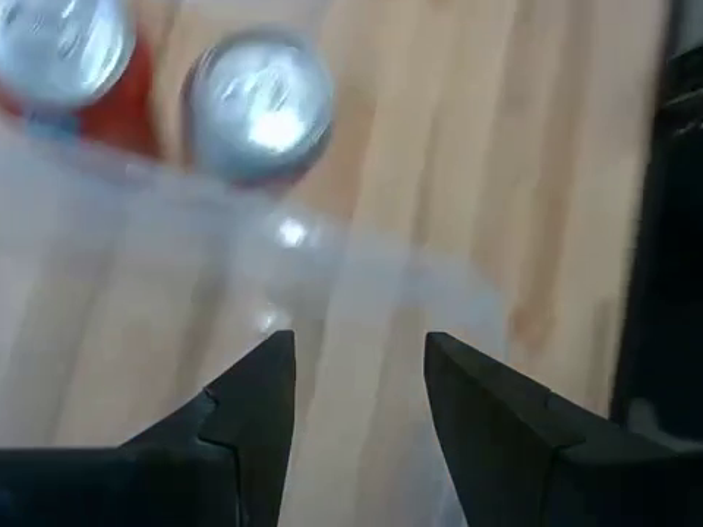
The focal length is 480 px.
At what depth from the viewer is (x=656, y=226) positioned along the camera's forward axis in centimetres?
39.6

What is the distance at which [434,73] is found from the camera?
34.4 cm

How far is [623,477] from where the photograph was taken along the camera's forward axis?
0.159 ft

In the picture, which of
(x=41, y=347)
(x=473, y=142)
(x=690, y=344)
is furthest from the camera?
(x=690, y=344)

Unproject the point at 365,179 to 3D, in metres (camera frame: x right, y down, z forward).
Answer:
(0.009, -0.057, 0.322)

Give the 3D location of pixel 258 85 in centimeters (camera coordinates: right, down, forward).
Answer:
(-3.6, -6.8, 18.1)

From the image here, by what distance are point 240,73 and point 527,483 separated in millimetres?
167

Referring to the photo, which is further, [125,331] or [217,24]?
[217,24]

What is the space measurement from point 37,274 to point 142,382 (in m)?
0.09

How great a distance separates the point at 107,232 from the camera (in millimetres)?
269

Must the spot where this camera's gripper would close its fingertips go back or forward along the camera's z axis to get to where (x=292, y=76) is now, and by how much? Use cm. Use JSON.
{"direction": "forward", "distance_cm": 7.4}

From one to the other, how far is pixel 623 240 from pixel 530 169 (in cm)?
9.9

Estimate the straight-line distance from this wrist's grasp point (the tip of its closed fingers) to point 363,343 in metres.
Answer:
0.21

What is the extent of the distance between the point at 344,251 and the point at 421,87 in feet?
0.43

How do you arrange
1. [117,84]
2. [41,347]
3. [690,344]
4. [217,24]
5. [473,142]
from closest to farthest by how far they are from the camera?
[117,84] < [41,347] < [217,24] < [473,142] < [690,344]

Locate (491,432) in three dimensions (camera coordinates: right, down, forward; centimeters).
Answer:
(2.2, 2.6, 7.5)

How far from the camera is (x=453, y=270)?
13.33 inches

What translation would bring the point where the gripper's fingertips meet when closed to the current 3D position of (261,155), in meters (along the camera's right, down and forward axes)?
(-0.038, -0.062, 0.074)

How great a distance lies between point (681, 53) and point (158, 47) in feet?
1.32

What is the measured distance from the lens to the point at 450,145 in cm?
34.4

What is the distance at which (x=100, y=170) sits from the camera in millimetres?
270

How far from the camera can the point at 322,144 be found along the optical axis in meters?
0.20

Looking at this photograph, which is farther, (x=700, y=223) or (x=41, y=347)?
(x=700, y=223)

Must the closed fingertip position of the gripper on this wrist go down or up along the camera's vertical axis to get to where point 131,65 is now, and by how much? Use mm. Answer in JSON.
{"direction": "up", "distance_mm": 95}

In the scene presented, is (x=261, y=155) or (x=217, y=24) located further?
(x=217, y=24)

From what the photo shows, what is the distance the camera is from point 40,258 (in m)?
0.26

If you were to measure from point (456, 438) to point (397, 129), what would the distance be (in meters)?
0.27
